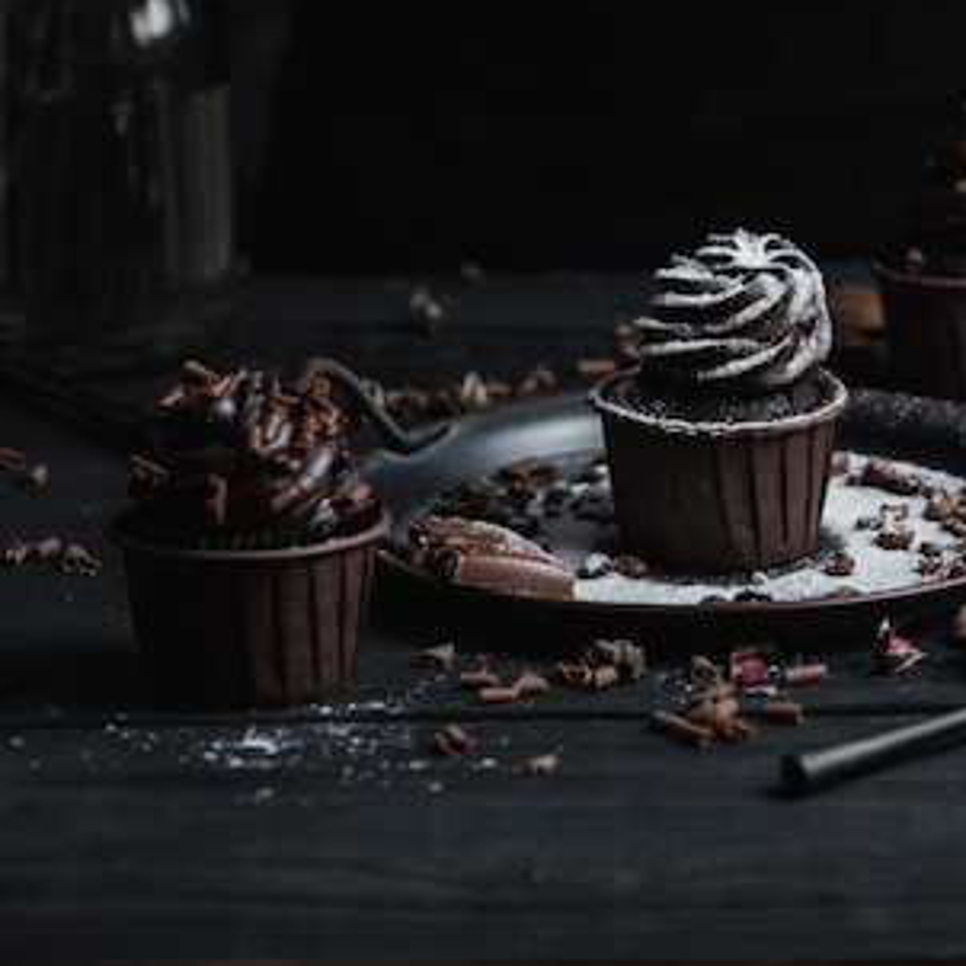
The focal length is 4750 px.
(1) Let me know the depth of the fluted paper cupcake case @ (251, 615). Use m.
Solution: 1.20
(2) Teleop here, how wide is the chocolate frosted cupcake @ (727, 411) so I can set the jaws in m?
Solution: 0.07
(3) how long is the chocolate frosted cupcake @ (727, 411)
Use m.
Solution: 0.09
